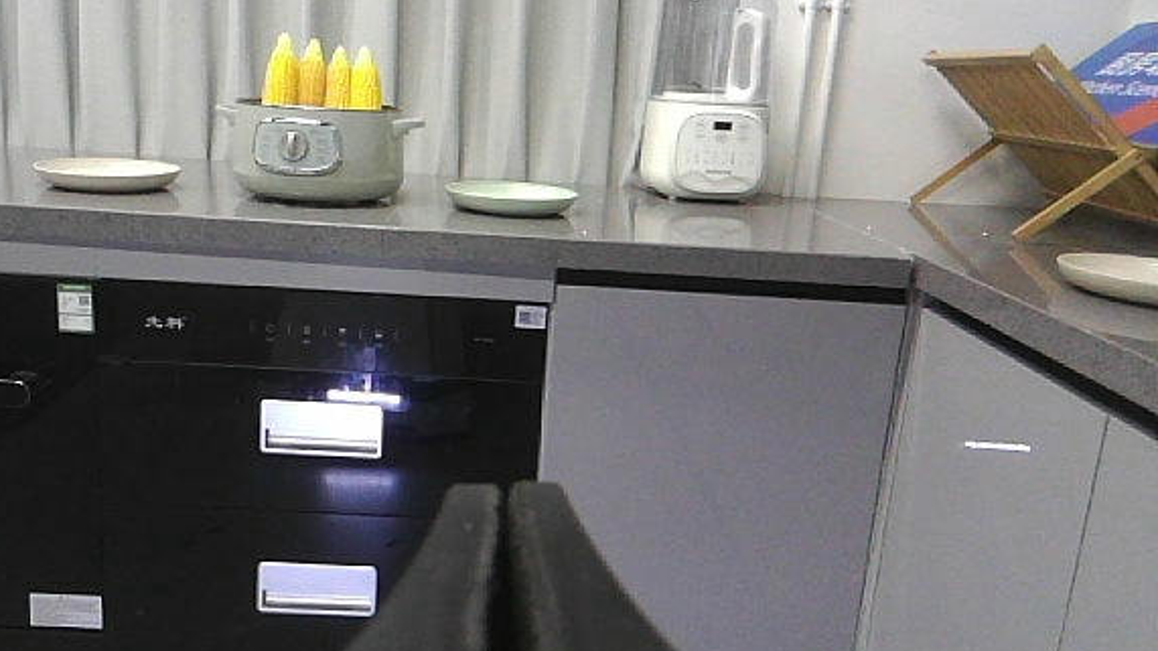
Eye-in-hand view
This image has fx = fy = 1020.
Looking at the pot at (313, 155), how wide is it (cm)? About 12.5 centimeters
